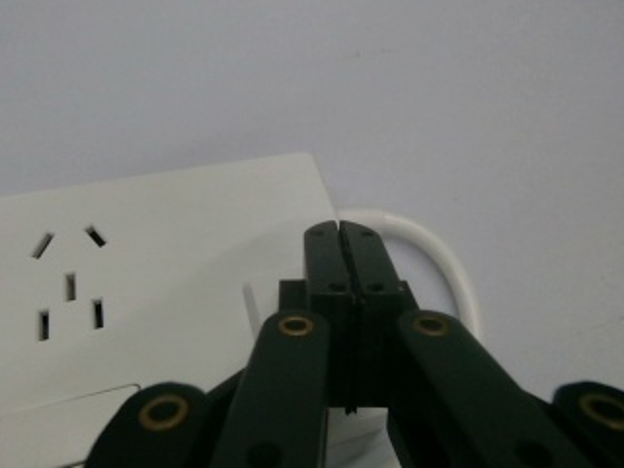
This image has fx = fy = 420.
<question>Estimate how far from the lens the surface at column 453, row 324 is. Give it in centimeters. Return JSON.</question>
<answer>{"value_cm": 7.5}</answer>
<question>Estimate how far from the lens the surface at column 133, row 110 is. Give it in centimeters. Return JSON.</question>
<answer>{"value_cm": 17.7}</answer>
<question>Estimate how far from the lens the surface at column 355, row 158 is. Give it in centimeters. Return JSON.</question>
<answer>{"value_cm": 17.7}</answer>
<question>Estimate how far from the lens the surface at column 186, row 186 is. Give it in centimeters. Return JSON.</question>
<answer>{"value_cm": 12.9}</answer>
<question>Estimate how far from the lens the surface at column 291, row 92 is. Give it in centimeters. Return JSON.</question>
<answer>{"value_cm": 19.4}</answer>
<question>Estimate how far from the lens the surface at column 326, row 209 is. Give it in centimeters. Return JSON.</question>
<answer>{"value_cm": 13.2}</answer>
